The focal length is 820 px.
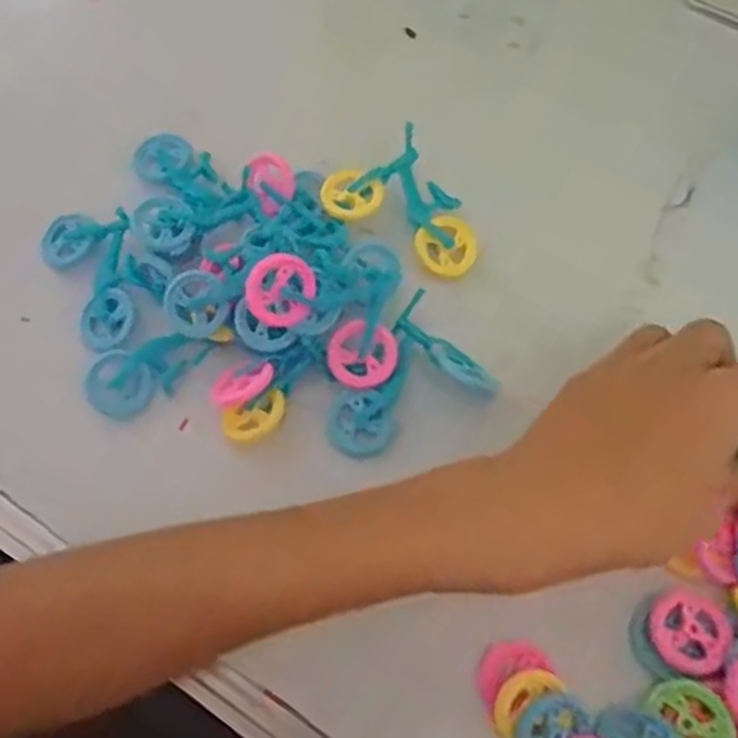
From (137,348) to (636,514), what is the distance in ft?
0.710

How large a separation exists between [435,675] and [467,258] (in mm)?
239

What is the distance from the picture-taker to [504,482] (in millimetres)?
300

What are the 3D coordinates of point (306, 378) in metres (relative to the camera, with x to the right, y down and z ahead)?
(-0.029, 0.003, 0.362)

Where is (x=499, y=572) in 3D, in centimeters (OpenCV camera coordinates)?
(4.2, 6.7, 29.1)

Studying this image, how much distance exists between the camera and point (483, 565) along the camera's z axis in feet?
0.952

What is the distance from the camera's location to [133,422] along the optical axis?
36.6 centimetres

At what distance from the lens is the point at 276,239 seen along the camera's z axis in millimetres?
369

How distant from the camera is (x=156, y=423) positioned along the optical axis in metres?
0.372

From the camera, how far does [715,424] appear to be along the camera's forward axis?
12.08 inches

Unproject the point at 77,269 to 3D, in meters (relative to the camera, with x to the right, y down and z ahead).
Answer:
(-0.142, -0.048, 0.380)

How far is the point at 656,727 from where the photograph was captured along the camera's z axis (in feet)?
1.075

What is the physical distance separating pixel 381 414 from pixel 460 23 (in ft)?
0.737

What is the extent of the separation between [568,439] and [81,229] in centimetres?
24.2

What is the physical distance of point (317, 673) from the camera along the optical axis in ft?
1.548

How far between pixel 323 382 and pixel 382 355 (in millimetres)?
28

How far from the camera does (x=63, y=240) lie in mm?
385

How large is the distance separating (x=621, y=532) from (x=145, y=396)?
0.673 feet
